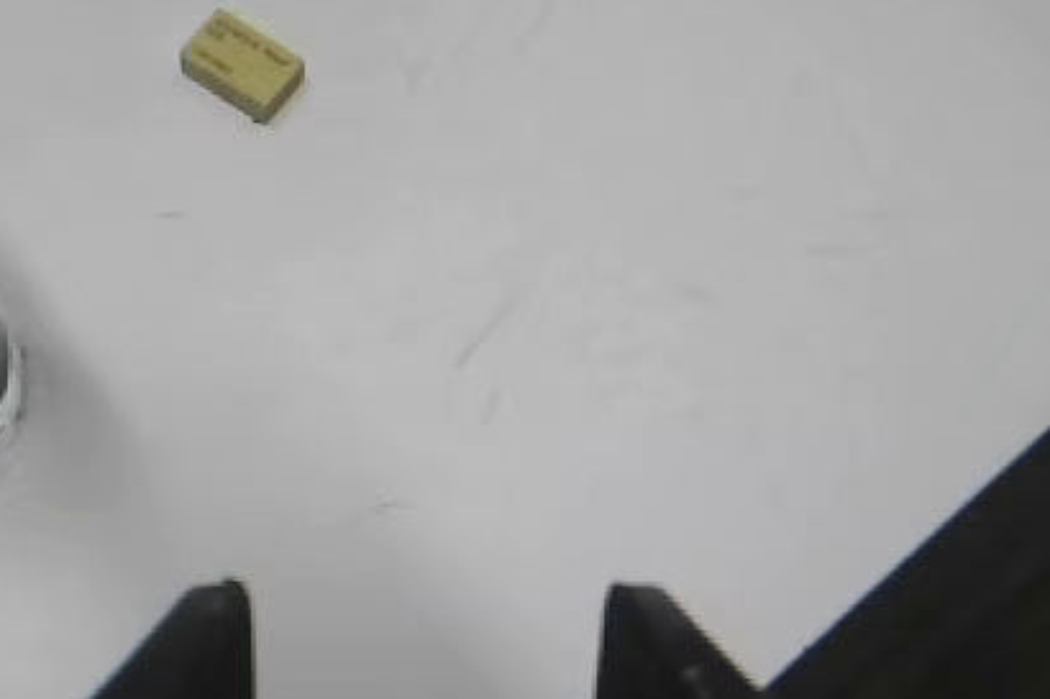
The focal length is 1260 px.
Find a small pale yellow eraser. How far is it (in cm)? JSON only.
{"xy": [229, 57], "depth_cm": 36.9}
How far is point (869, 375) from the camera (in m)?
0.371
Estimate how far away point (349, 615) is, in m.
0.326
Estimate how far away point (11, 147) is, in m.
0.362
